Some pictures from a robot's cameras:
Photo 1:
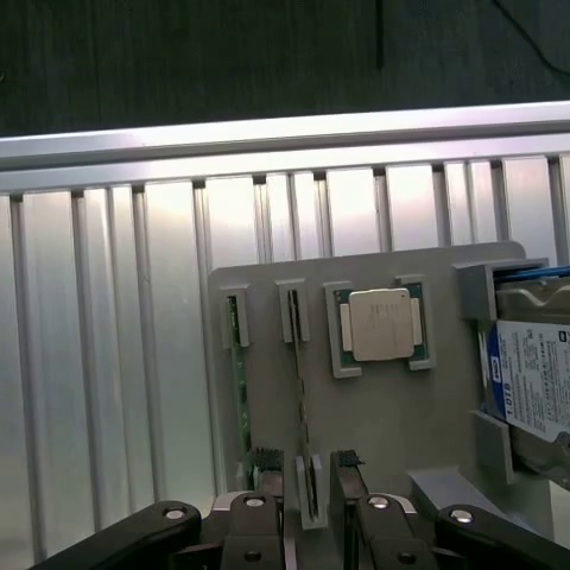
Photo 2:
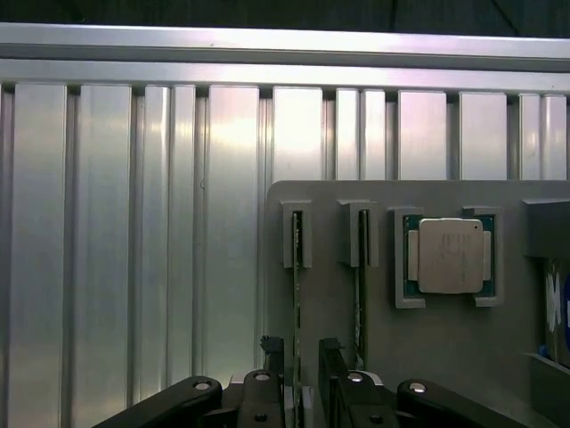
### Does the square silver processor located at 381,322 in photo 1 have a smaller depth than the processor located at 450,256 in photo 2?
No

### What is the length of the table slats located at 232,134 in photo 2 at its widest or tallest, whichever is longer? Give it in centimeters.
17.8

